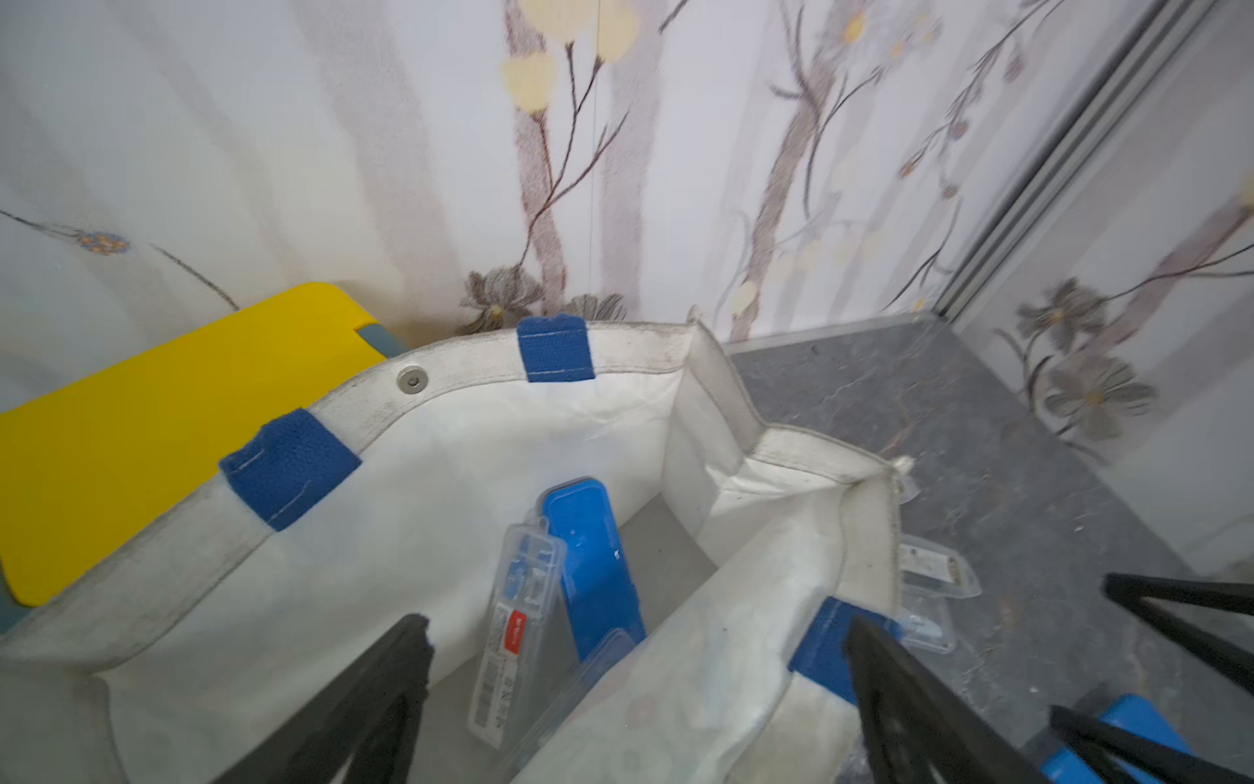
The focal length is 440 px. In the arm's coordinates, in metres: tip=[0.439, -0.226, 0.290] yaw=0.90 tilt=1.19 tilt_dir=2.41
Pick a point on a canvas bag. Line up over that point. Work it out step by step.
Canvas bag: at (163, 665)
Spot straight below the gripper: (593, 718)
Offset right in the picture: about -0.147 m
Offset up in the picture: about 0.007 m
Picture right, in the arm's axes = (cos(yaw), sin(yaw)) = (cos(0.90), sin(0.90)) = (0.622, 0.783)
Picture up, in the arm's axes = (-sin(yaw), cos(yaw)) = (-0.783, 0.622)
Move = offset right * picture right + offset up * picture up = -0.147 * (0.622, 0.783) + 0.007 * (-0.783, 0.622) = (-0.097, -0.111) m
New position = tip + move = (0.439, -0.226) + (-0.097, -0.111) = (0.342, -0.337) m
Length of the move = sqrt((-0.097)^2 + (-0.111)^2) = 0.147 m
Already lined up (within 0.02 m)? 0.147 >= 0.02, so no
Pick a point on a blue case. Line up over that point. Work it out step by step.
Blue case: at (603, 602)
Spot straight below the gripper: (593, 718)
Offset right in the picture: about 0.008 m
Offset up in the picture: about 0.069 m
Picture right, in the arm's axes = (cos(yaw), sin(yaw)) = (cos(0.90), sin(0.90)) = (0.622, 0.783)
Picture up, in the arm's axes = (-sin(yaw), cos(yaw)) = (-0.783, 0.622)
Move = offset right * picture right + offset up * picture up = 0.008 * (0.622, 0.783) + 0.069 * (-0.783, 0.622) = (-0.049, 0.049) m
New position = tip + move = (0.439, -0.226) + (-0.049, 0.049) = (0.390, -0.177) m
Length of the move = sqrt((-0.049)^2 + 0.049^2) = 0.069 m
Already lined up (within 0.02 m)? 0.069 >= 0.02, so no
